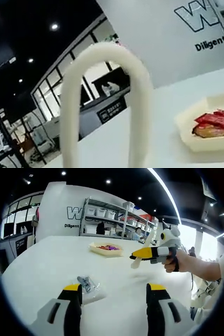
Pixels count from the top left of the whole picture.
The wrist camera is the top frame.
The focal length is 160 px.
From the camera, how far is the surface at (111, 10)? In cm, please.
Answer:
270.6
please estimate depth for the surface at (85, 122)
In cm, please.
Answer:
227.8
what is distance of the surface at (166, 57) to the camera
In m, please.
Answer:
2.481
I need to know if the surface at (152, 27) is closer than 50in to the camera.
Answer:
nope
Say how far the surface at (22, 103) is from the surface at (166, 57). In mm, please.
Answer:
2374
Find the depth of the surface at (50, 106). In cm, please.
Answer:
508.8
